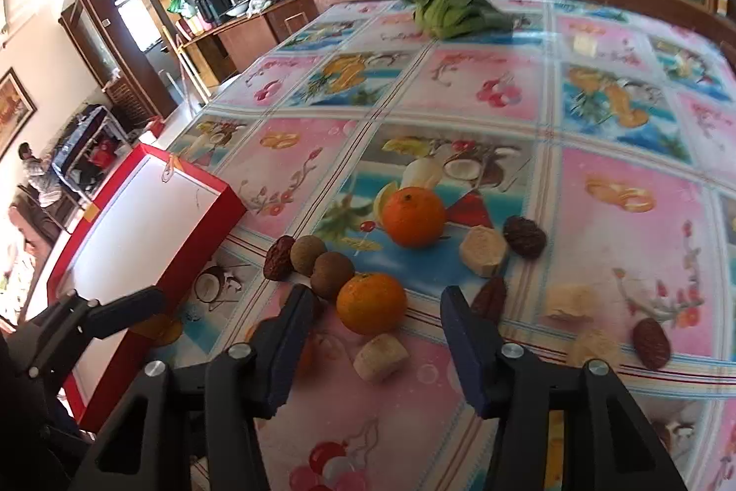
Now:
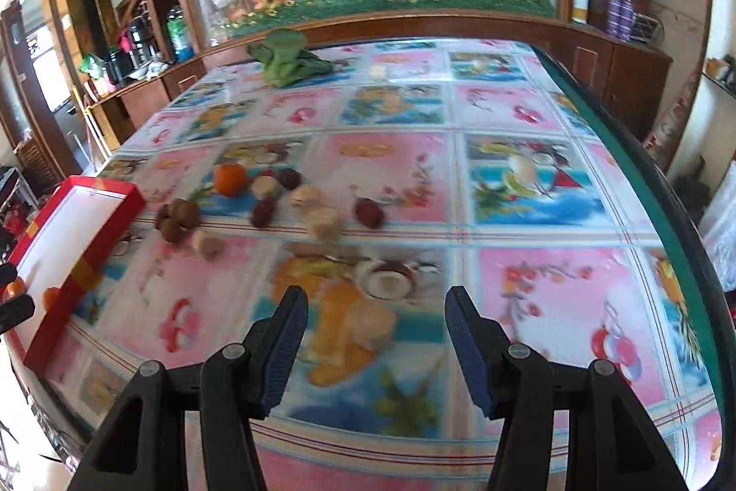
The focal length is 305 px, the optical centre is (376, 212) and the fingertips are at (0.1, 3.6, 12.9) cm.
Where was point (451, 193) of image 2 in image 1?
[718, 306]
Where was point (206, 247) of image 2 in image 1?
[382, 365]
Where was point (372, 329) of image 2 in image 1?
out of view
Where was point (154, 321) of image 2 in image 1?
[282, 463]
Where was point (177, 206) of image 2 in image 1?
[312, 257]
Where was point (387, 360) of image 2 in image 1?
out of view
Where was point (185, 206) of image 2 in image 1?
[326, 260]
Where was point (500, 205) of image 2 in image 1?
out of view
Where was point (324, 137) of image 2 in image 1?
[554, 150]
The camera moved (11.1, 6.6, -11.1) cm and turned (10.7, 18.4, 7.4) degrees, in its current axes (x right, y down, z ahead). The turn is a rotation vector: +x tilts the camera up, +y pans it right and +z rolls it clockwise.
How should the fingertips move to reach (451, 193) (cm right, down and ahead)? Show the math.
In image 1: (718, 306)
Lens distortion: too large to triangulate
Depth ≈ 24.3 cm
Right of the camera = (x − centre x) × depth ÷ focal length = (451 − 376) × 24.3 ÷ 305 = 6.0 cm
Down from the camera = (y − centre y) × depth ÷ focal length = (193 − 212) × 24.3 ÷ 305 = -1.5 cm
From the fingertips = (right, down, depth) − fingertips = (6.0, -1.5, 24.3) − (0.1, 3.6, 12.9) = (5.9, -5.1, 11.4) cm
If I closed now, would that point be between the fingertips? no
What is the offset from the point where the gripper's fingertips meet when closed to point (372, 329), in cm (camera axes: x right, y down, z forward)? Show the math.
In image 1: out of view, so can't triangulate
Depth ≈ 15.9 cm
Right of the camera ≈ -0.2 cm
Down from the camera ≈ 6.4 cm
From the fingertips = (right, down, depth) − fingertips = (-0.2, 6.4, 15.9) − (0.1, 3.6, 12.9) = (-0.3, 2.8, 3.0) cm
If I closed now, would that point be between the fingertips? no
